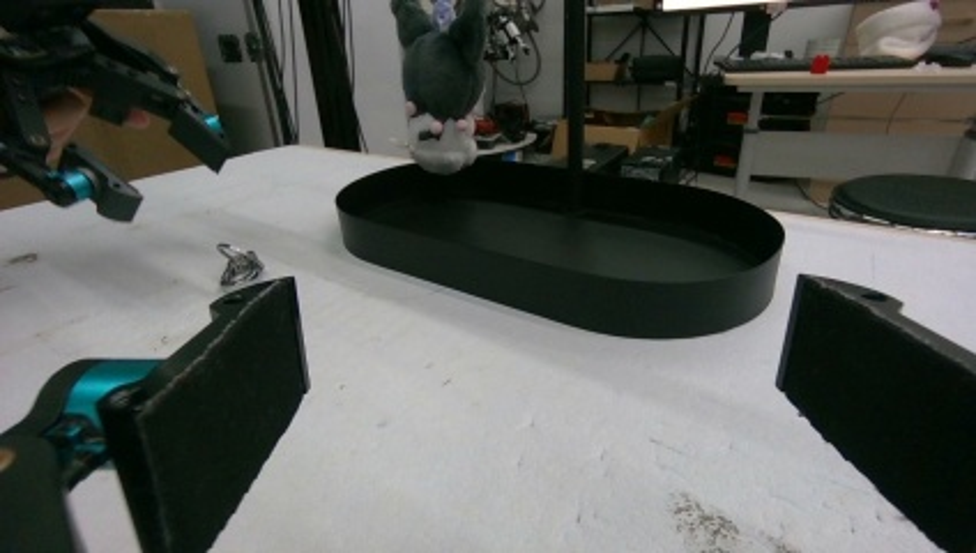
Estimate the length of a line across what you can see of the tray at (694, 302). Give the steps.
Physical size ≈ 24.6 cm
Edges: (338, 216), (774, 278)
Size in the image = √((774 − 338)² + (278 − 216)²) = 440 px
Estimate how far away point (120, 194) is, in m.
0.255
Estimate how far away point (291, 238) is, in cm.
36.9
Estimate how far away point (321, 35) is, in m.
1.338
